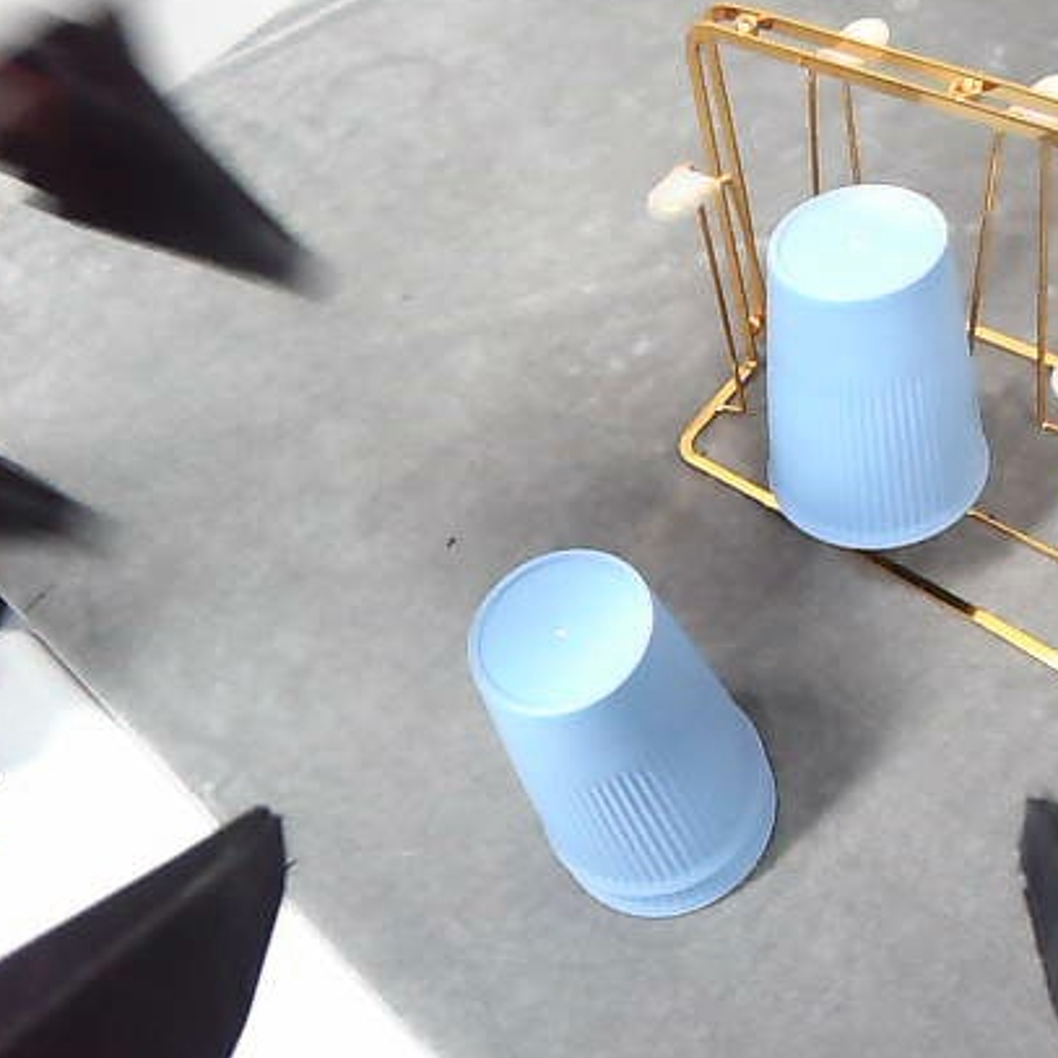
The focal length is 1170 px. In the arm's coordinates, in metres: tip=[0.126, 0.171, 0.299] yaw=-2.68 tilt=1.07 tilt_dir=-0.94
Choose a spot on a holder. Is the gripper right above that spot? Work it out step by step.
Holder: pixel (976, 87)
Where the gripper would land: below the image
Offset right in the image ≈ 0.071 m
Offset up in the image ≈ 0.280 m
Image right, in the arm's axes = (cos(yaw), sin(yaw)) = (cos(-2.68), sin(-2.68)) = (-0.895, -0.445)
Image up, in the arm's axes = (-sin(yaw), cos(yaw)) = (0.445, -0.895)
Move = offset right · image right + offset up · image up = 0.071 · (-0.895, -0.445) + 0.280 · (0.445, -0.895) = (0.061, -0.282) m
Goal = tip + move = (0.126, 0.171) + (0.061, -0.282) = (0.187, -0.111) m
Length of the move = √(0.061² + (-0.282)²) = 0.289 m
Lined up (within 0.02 m)? 0.289 ≥ 0.02, so no
